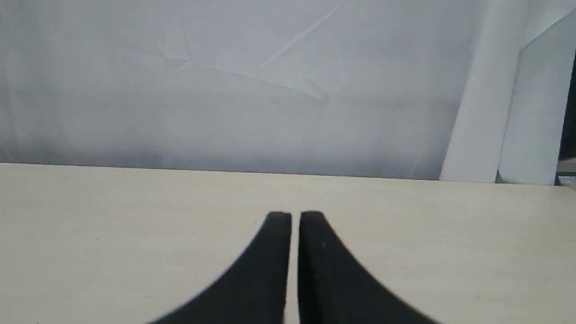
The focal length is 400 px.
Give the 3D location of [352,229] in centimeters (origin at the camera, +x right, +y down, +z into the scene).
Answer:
(8.2, 10.0, 52.0)

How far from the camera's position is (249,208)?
56.5cm

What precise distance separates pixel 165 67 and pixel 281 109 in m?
0.20

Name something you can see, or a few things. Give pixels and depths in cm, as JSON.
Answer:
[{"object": "grey-white backdrop", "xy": [225, 89], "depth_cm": 67.0}]

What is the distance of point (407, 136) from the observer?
0.69m

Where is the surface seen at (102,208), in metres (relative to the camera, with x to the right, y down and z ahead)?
(-0.249, 0.075, 0.543)

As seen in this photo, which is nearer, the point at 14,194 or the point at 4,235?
the point at 4,235

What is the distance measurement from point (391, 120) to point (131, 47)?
442 mm

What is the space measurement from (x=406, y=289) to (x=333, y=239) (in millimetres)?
358

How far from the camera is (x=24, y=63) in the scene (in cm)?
66.0

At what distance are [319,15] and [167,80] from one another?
26.7 centimetres

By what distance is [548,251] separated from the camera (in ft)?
1.62

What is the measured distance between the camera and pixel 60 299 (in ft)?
1.25

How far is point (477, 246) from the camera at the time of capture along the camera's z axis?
1.633 ft

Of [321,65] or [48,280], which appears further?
[321,65]

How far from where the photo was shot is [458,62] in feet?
2.09

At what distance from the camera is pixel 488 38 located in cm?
61.0

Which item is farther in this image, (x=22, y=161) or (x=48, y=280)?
(x=22, y=161)
